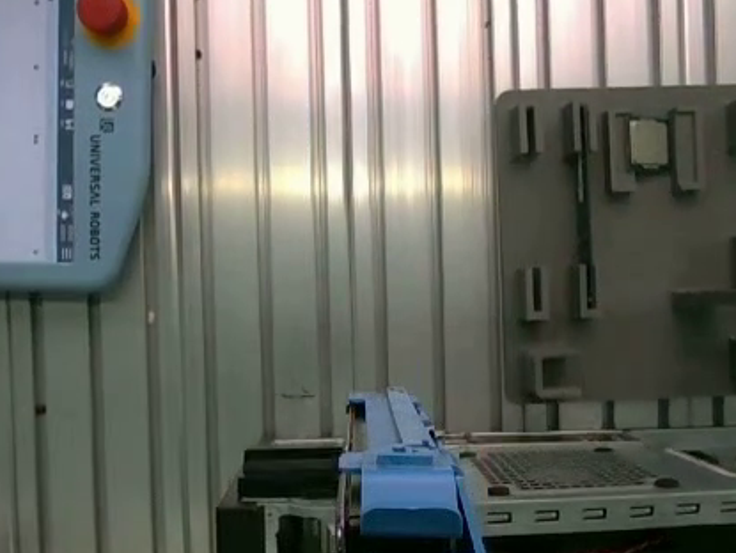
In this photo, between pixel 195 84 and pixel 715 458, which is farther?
pixel 195 84

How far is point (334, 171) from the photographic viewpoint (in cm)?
49.5

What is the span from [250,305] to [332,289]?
0.06 meters

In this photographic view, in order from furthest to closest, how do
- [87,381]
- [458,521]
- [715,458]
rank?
[87,381] > [715,458] > [458,521]

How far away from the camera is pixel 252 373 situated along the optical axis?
1.596 ft

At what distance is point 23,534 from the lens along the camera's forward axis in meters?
0.47

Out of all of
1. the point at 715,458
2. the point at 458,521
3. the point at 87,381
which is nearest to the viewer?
the point at 458,521

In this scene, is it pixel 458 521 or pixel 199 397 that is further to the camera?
pixel 199 397

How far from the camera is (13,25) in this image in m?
0.46

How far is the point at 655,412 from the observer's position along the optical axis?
496mm

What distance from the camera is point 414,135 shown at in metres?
0.50

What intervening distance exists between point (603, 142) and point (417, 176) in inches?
5.09

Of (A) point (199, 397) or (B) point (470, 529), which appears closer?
(B) point (470, 529)

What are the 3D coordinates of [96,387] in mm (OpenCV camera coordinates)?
(-190, 78, 484)

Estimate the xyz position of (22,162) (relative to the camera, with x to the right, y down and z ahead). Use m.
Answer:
(-0.224, -0.074, 0.454)

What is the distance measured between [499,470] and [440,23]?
0.31m

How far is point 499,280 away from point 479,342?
4.5 centimetres

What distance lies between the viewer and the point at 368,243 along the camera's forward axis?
49.3 cm

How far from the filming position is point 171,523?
1.574 ft

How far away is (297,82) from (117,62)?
0.389 ft

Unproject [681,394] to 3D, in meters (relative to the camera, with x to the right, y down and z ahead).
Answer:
(0.220, 0.083, 0.490)

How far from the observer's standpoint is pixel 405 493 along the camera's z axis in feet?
0.40

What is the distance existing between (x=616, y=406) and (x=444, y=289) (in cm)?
14.7
